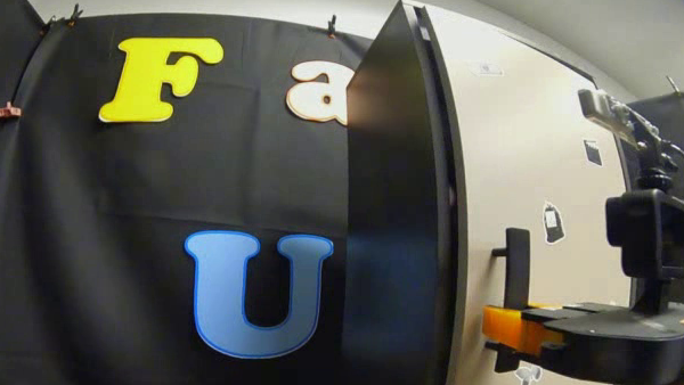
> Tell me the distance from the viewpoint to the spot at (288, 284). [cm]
73.9
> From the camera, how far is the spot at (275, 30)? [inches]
40.3
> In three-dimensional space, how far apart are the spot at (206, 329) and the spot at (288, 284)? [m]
0.206
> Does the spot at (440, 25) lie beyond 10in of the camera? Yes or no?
yes
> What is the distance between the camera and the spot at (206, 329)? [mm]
647
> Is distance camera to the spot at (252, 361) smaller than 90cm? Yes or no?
yes
